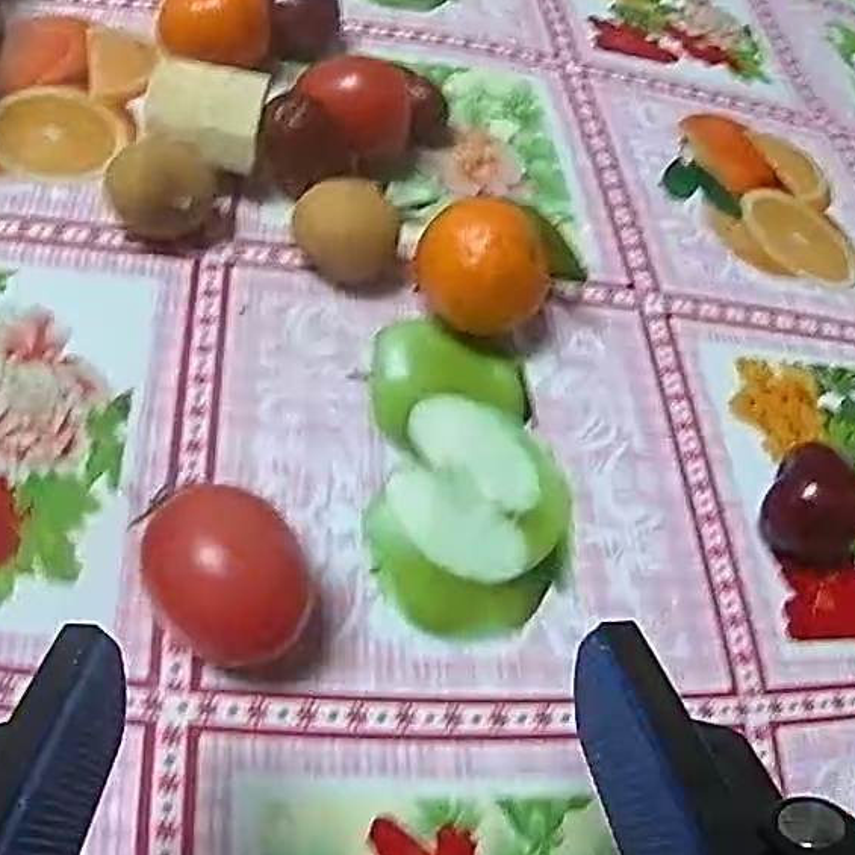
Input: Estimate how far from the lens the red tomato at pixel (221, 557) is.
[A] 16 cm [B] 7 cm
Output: [A]
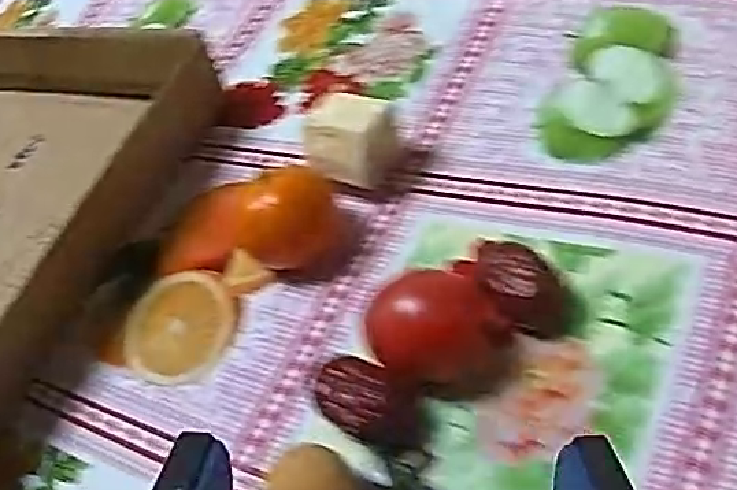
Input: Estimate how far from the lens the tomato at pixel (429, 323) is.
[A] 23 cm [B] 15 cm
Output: [A]
